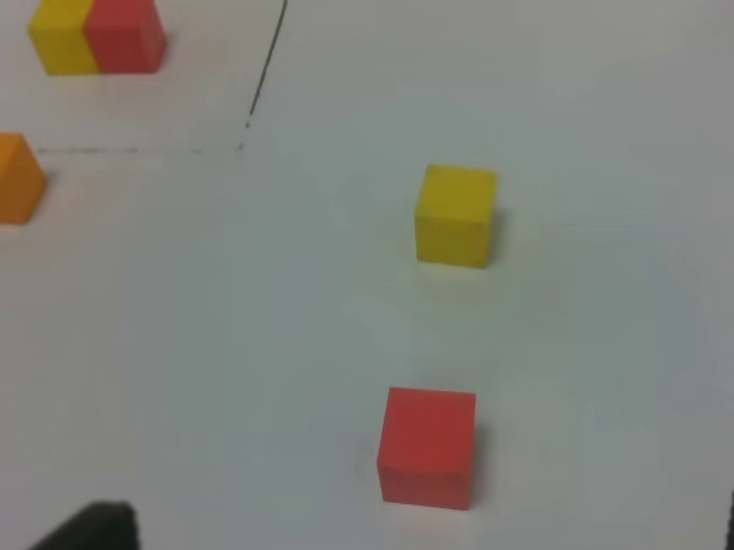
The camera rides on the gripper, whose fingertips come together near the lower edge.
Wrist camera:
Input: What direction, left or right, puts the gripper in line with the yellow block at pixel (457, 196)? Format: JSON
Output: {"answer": "right"}
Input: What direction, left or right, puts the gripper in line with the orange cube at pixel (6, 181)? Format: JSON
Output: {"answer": "left"}
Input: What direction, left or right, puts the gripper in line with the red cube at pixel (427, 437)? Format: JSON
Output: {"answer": "right"}
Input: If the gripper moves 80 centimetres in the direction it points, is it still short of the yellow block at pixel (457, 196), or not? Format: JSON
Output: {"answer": false}
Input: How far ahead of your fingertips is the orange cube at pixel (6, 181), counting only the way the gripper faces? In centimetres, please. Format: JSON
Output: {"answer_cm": 38.3}
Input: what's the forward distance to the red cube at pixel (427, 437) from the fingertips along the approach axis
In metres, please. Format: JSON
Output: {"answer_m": 0.214}
